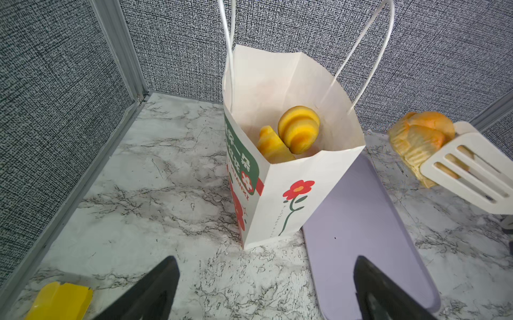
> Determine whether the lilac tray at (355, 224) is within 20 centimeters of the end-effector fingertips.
nope
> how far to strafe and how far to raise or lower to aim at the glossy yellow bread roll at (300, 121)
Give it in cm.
right 5.3 centimeters, up 2.4 centimeters
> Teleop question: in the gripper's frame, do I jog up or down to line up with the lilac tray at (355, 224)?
down
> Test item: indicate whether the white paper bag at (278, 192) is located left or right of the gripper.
right
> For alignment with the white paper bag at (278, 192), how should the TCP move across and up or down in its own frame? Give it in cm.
right 1.8 centimeters, down 2.5 centimeters
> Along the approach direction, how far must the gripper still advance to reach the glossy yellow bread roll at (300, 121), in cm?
approximately 18.3 centimeters
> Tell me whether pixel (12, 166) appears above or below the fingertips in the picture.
above
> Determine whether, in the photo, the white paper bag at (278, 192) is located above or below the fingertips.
above
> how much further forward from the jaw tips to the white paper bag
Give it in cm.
approximately 9.6 centimeters
